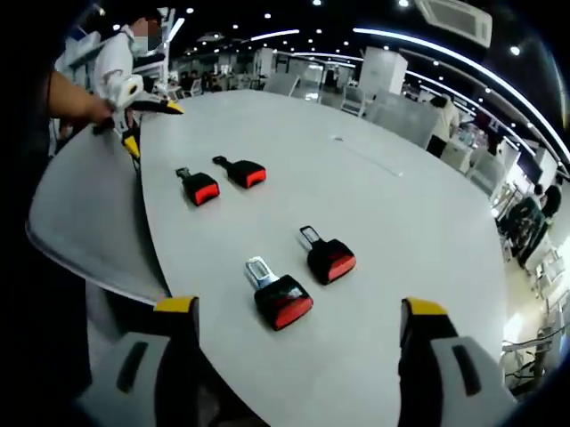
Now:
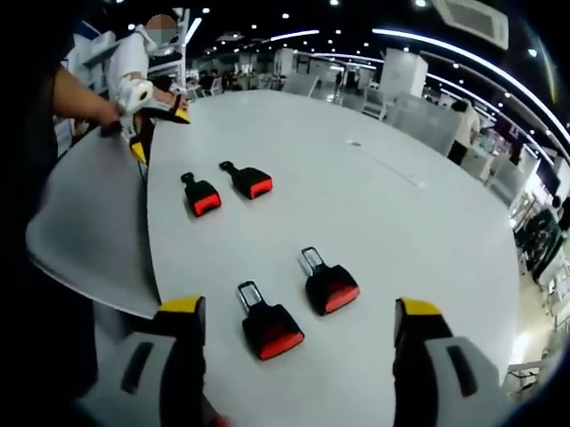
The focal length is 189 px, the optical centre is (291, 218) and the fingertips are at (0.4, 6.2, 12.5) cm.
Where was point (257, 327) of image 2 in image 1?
[268, 298]
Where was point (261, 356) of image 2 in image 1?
[275, 325]
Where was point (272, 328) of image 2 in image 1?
[284, 298]
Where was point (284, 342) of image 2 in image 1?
[295, 309]
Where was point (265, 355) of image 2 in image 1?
[279, 324]
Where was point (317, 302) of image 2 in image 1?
[319, 273]
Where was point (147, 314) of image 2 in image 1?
[151, 300]
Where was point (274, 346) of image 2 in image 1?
[287, 314]
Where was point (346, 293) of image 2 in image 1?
[345, 261]
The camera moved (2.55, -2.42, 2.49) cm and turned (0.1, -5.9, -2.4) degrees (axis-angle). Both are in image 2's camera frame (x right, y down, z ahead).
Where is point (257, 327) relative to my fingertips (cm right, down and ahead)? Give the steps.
Match in image 1: (268, 298)
Lens distortion: too large to triangulate
Depth by eye ~ 15.6 cm
Right of the camera ~ -3.2 cm
Down from the camera ~ 10.4 cm
From the fingertips = (right, down, depth) - fingertips = (-3.2, 10.4, 15.6) - (0.4, 6.2, 12.5) = (-3.6, 4.2, 3.1) cm
Between the fingers? no
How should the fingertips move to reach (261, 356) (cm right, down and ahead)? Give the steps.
Match in image 1: (275, 325)
Lens distortion: too large to triangulate
Depth by eye ~ 14.2 cm
Right of the camera ~ -2.8 cm
Down from the camera ~ 13.1 cm
From the fingertips = (right, down, depth) - fingertips = (-2.8, 13.1, 14.2) - (0.4, 6.2, 12.5) = (-3.2, 6.9, 1.7) cm
Between the fingers? no
